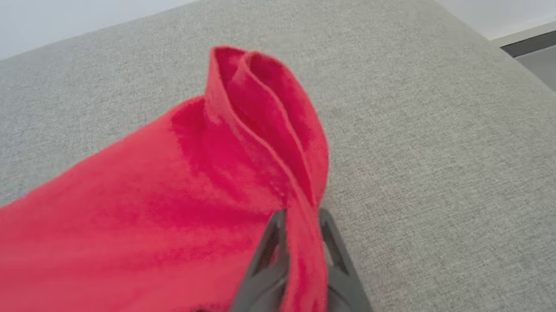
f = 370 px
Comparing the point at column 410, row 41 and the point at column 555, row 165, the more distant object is the point at column 410, row 41.
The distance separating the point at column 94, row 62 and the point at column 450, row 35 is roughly 29.6 cm.
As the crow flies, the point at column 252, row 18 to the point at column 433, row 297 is 29.6 cm.
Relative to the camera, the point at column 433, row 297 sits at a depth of 13.8 cm.
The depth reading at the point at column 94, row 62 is 34.0 cm.
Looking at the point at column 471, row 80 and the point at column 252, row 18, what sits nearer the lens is the point at column 471, row 80.
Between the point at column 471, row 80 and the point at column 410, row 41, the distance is 6.6 cm.
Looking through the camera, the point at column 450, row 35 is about 28.9 cm away.
